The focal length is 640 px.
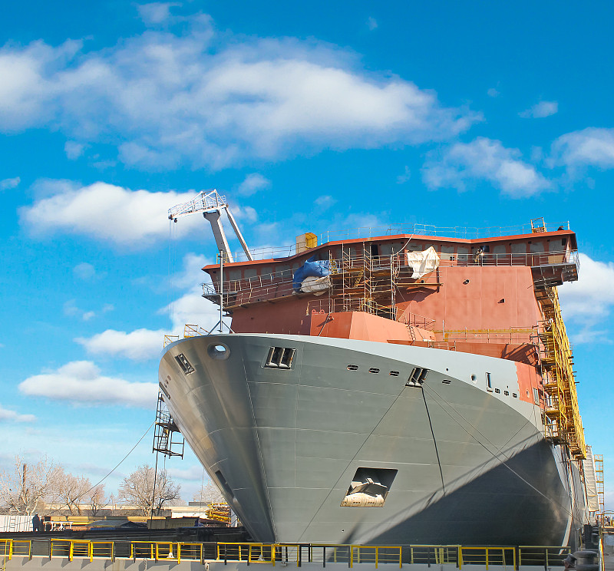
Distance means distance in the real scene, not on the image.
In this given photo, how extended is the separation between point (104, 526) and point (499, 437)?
24.6 metres

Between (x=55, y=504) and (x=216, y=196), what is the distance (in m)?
56.8

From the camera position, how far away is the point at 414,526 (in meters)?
16.9

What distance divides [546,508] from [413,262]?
9.09 meters

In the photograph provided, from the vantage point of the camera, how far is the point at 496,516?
60.4 ft

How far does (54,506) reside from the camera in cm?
7362

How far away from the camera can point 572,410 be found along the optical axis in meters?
24.8

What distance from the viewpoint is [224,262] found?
28.2m

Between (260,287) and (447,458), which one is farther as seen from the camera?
(260,287)

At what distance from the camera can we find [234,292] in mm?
26812

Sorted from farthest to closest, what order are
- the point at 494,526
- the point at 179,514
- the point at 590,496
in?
the point at 179,514
the point at 590,496
the point at 494,526

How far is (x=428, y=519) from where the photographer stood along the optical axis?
671 inches

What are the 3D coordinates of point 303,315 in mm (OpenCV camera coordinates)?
(-127, 1089, 23641)

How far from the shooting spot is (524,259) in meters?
24.6

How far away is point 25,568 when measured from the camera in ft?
58.1

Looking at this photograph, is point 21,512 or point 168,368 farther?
point 21,512

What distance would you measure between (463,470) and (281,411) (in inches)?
215

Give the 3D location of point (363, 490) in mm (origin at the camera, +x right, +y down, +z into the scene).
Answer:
(1442, 5249, 16406)

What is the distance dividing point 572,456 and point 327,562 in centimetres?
1552

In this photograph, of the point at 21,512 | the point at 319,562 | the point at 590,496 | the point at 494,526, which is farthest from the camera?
the point at 21,512

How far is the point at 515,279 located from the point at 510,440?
6.18 m

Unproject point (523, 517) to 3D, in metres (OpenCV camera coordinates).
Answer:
(6.56, 7.02, 19.41)

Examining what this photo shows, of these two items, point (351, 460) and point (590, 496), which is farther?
point (590, 496)
